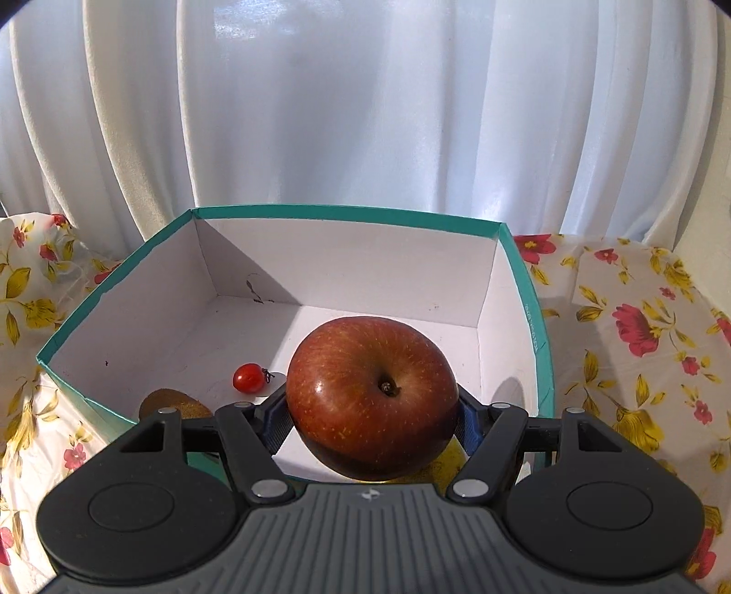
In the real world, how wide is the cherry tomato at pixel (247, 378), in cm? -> 2.5
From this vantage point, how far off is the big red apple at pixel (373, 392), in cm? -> 10.0
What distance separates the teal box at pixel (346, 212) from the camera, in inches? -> 10.5
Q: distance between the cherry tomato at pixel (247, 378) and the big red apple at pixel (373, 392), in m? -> 0.179
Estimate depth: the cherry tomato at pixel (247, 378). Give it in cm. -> 24.8
